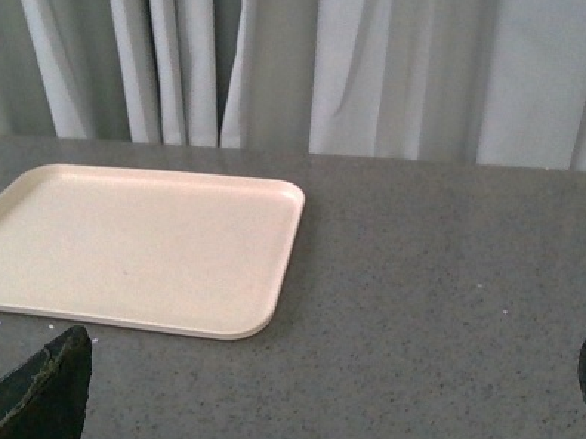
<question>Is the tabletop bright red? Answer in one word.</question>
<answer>No</answer>
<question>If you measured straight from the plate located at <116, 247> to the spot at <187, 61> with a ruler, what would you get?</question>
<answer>23.4 cm</answer>
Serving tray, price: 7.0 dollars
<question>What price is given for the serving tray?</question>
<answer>The serving tray is priced at 7.0 dollars.</answer>
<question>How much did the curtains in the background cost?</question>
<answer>I can't tell from the photo what the curtains cost.</answer>
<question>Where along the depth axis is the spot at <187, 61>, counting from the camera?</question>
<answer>65.2 cm</answer>
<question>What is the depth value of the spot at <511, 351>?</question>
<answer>43.2 cm</answer>
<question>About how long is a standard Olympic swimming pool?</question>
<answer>50 metres</answer>
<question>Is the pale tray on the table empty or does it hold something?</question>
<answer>The pale tray is empty.</answer>
